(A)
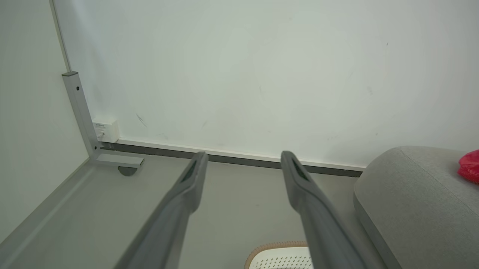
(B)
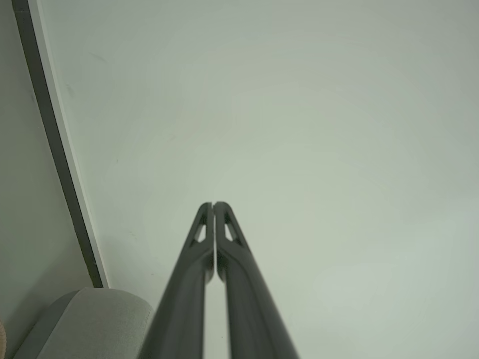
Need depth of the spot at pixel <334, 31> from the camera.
61.5 centimeters

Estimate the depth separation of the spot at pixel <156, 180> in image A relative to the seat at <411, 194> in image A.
25.9 centimeters

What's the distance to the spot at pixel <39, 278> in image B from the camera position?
60.0 centimeters

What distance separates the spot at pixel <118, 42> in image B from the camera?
57.4 centimeters

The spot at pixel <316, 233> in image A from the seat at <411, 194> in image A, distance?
59.5 centimeters

